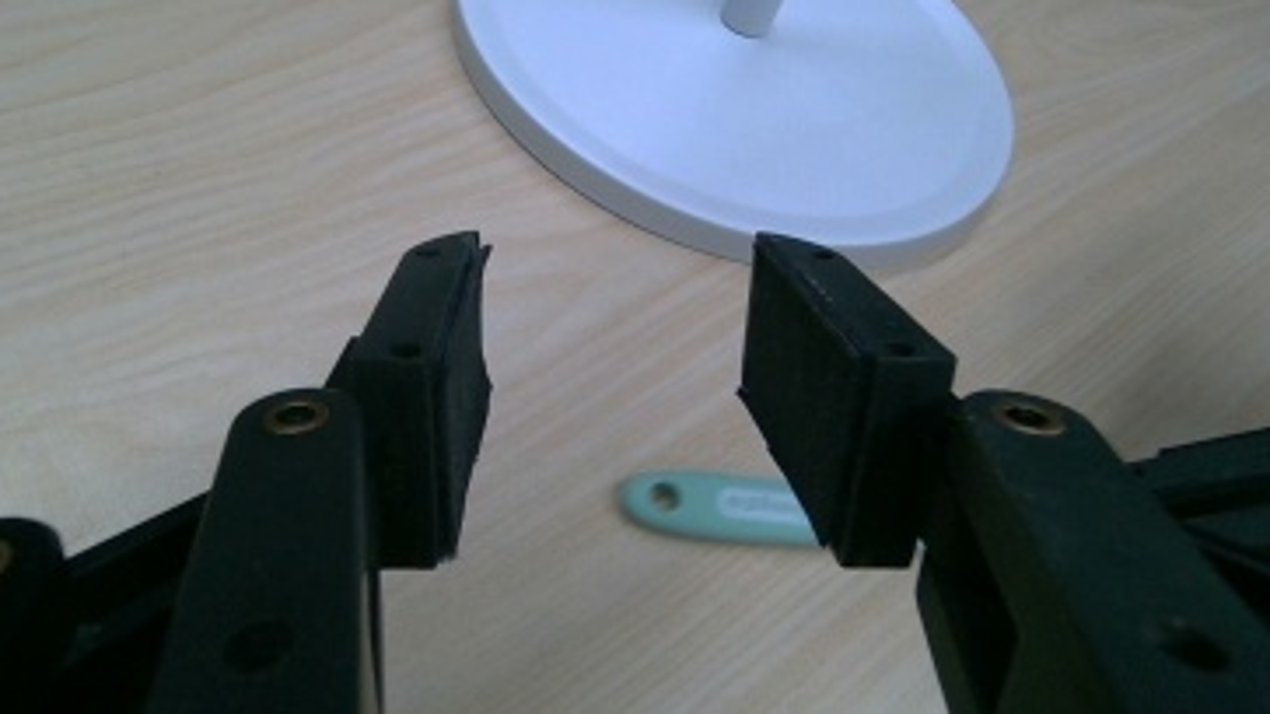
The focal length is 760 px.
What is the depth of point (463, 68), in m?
0.25
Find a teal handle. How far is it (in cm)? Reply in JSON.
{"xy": [687, 502], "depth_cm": 17.4}
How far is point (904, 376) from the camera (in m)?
0.08
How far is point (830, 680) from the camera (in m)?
0.16
